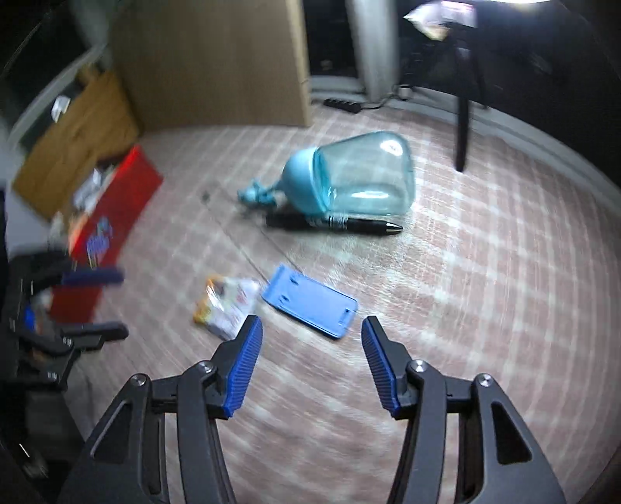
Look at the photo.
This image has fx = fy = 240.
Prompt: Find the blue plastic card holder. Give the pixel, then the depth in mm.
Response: (311, 306), 195 mm

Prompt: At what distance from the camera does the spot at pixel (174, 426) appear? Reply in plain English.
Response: Its depth is about 163 mm.

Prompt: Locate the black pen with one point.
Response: (338, 224)

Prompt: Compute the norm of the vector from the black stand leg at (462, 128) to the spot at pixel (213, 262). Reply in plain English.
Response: Around 320 mm, point to point.

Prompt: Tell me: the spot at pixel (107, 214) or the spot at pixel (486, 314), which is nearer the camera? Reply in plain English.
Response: The closer one is the spot at pixel (486, 314).

